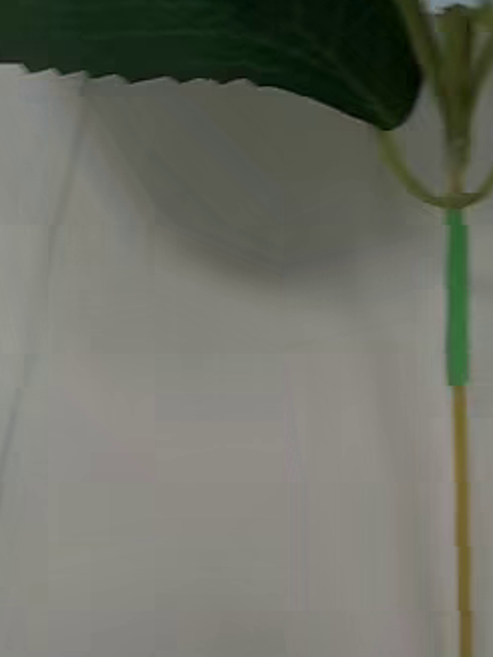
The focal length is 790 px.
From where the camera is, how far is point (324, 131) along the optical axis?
169 millimetres

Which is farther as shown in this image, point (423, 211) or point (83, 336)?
point (83, 336)

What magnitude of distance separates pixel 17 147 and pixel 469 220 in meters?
0.11

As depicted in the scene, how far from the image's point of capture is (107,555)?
0.606 feet

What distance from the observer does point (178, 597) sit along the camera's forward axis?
0.588 feet

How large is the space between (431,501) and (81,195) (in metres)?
0.10

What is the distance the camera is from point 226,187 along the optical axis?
0.18m

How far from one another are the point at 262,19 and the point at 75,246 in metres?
0.07

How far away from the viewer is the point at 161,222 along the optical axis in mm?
180

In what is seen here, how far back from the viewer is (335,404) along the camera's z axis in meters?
0.17

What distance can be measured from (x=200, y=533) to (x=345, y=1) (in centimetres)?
11.4

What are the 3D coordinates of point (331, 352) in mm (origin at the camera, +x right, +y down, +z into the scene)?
(18, 5, 169)

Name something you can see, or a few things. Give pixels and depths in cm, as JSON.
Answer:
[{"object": "stem", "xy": [463, 595], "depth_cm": 16.0}]

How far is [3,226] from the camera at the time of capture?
193 millimetres

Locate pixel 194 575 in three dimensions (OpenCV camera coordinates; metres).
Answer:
(-0.012, 0.056, 0.178)

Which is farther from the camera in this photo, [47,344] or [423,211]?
[47,344]

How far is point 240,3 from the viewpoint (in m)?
0.14
